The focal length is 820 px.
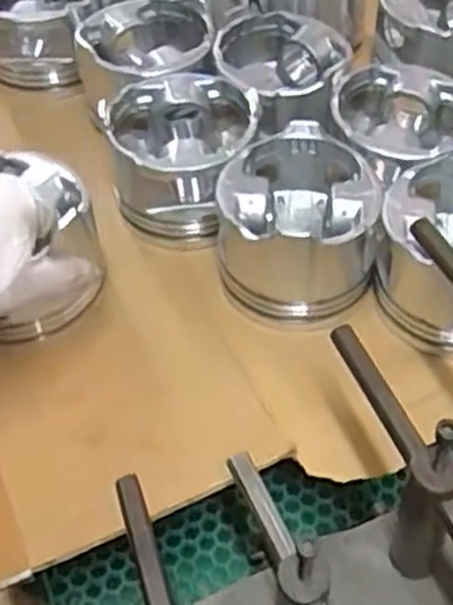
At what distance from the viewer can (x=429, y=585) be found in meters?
0.401

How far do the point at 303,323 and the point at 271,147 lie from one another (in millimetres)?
118

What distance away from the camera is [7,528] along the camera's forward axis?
45.2 cm

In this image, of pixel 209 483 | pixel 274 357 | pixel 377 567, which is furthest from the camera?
pixel 274 357

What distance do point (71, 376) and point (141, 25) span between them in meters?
0.293

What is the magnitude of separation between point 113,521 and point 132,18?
38.8cm

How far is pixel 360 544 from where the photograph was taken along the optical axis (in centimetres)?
41.7

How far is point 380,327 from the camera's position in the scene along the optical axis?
53.1 centimetres

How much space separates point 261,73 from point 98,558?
0.343 m

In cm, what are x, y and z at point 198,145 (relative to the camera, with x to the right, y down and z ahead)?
(-1.8, -10.2, 53.5)

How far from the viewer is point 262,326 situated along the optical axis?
1.711 ft

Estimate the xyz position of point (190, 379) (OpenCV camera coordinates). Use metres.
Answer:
(-0.021, 0.045, 0.501)

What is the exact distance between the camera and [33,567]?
43.5 cm

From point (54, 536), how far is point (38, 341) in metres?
0.128

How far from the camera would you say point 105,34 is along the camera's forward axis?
632 millimetres

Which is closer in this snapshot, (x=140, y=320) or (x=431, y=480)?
(x=431, y=480)

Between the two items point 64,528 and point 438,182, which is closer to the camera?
point 64,528

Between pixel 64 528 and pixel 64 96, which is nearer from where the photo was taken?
pixel 64 528

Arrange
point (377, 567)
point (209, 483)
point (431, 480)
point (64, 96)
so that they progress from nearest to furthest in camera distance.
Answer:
point (431, 480)
point (377, 567)
point (209, 483)
point (64, 96)

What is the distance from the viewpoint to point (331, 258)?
0.483 m

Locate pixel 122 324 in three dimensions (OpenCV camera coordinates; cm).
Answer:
(-6.5, 1.3, 53.7)

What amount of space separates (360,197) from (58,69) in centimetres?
30.2

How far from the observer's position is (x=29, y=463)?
477 mm
